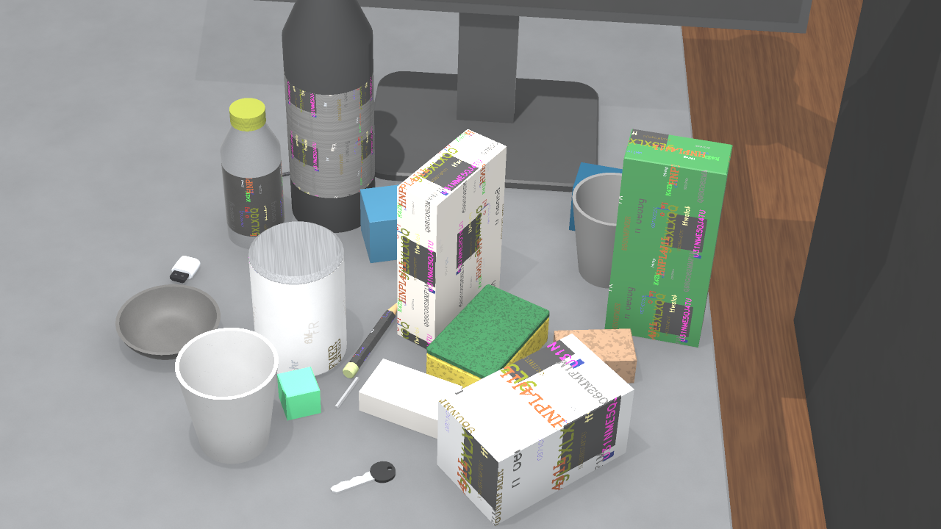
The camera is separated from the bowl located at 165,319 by 1.3 meters.
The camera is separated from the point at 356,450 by 1.2 meters.
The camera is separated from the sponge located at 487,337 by 1.3 meters.
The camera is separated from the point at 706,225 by 1.3 meters.
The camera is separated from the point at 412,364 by 1.3 meters.
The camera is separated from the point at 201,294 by 1.3 meters.
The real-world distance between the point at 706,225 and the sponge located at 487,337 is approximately 0.2 meters.
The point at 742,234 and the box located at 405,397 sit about 1.4 meters from each other.
